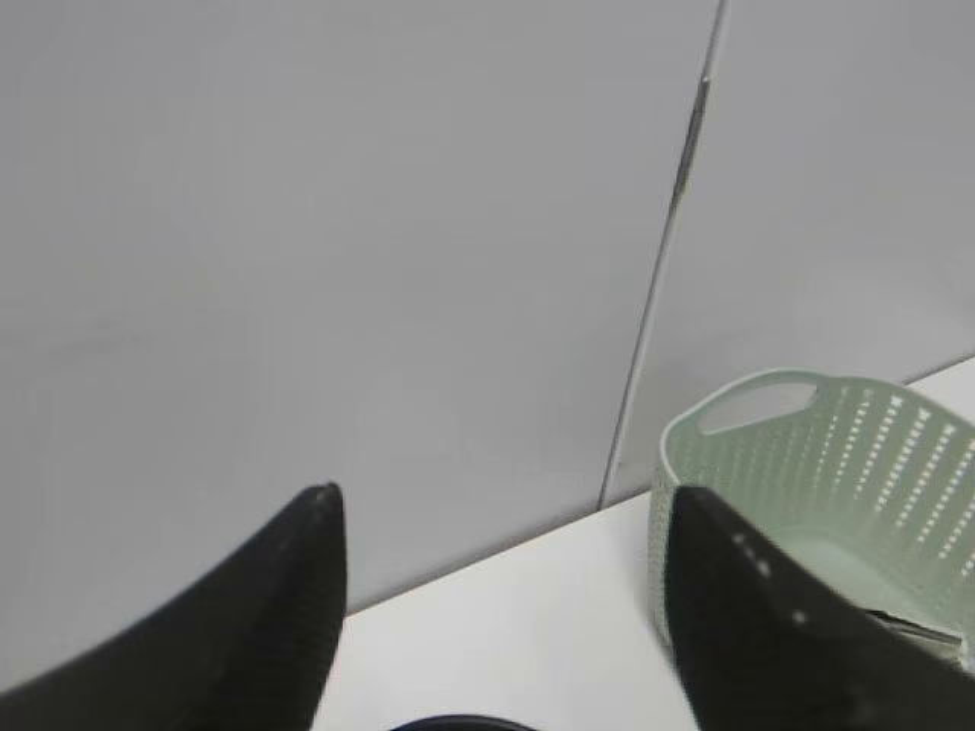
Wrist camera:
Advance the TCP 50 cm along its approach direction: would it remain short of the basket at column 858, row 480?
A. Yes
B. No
B. No
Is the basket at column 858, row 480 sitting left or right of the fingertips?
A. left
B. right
B. right
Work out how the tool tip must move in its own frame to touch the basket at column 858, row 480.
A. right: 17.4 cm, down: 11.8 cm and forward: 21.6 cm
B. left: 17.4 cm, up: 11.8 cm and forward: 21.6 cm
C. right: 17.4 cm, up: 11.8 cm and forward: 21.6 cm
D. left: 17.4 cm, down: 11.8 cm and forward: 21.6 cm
A. right: 17.4 cm, down: 11.8 cm and forward: 21.6 cm
